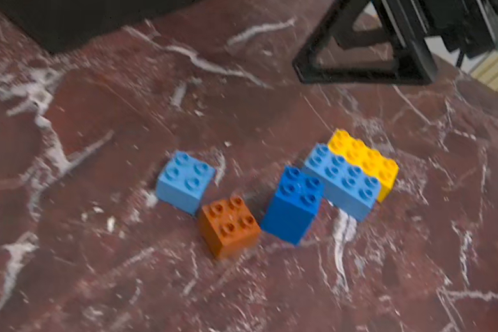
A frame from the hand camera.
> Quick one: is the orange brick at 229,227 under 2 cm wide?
no
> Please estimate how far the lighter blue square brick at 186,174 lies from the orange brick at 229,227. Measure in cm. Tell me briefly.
Approximately 5.0 cm.
